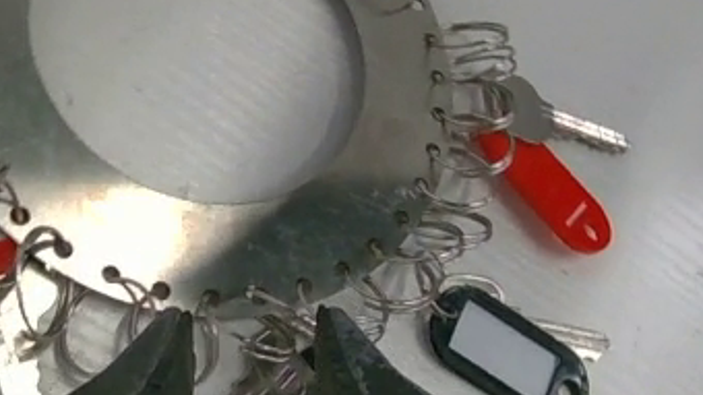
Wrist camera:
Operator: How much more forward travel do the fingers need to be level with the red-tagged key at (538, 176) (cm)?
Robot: Approximately 7.2 centimeters
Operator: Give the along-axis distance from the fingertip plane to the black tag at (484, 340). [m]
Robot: Approximately 0.027 meters
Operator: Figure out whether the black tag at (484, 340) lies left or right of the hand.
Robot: Right
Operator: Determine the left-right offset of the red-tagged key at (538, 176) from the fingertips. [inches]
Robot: Right by 3.0 inches
